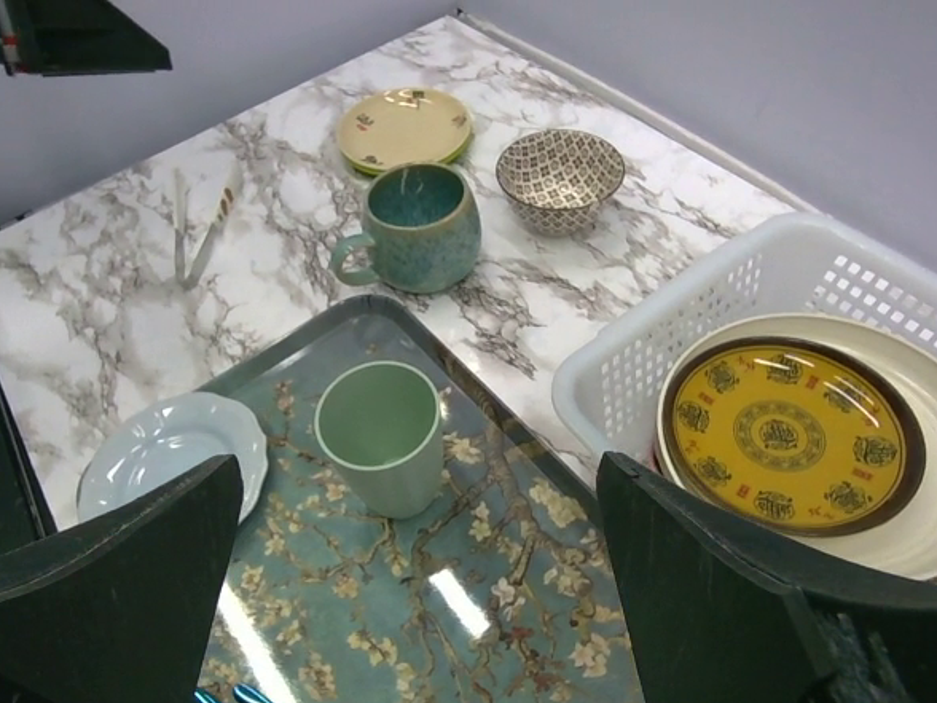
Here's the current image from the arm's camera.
Suppose the white plastic bin seen at (x=800, y=262) gets flicked horizontally so it leaves the picture as soon as possible. Does it go left or right?
Right
Which vertical rule-of-thirds line is the amber-yellow plate seen at (x=786, y=431) farther from: left or right?
Left
